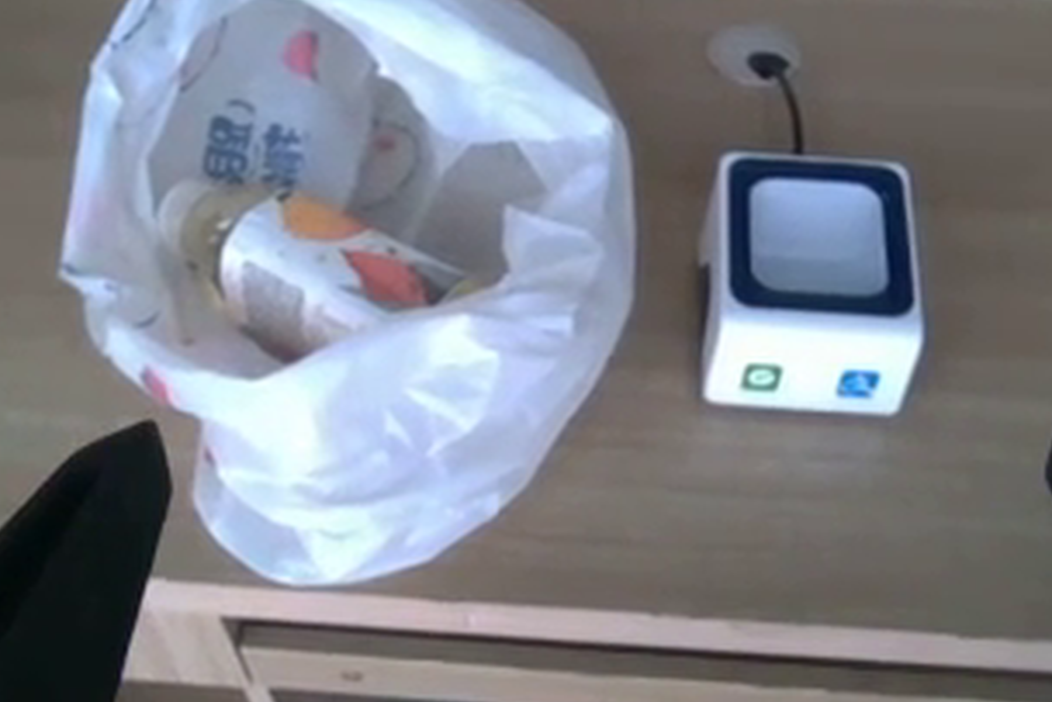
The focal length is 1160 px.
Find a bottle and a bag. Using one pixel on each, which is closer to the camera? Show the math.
Bottle: at (309, 274), depth ≈ 52.3 cm
Bag: at (327, 67), depth ≈ 60.9 cm
Comparison: 52.3 < 60.9
Closer: bottle
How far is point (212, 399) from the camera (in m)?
0.453
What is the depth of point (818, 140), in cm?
67.2
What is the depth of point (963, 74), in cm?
70.6
